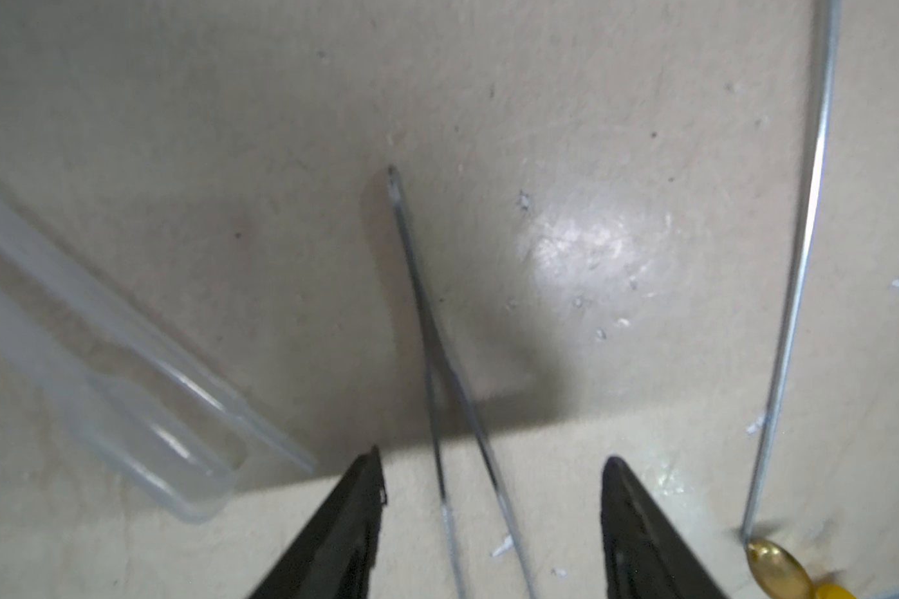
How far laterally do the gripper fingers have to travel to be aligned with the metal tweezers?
0.011 metres to the left
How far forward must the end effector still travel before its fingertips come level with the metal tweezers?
0.012 metres
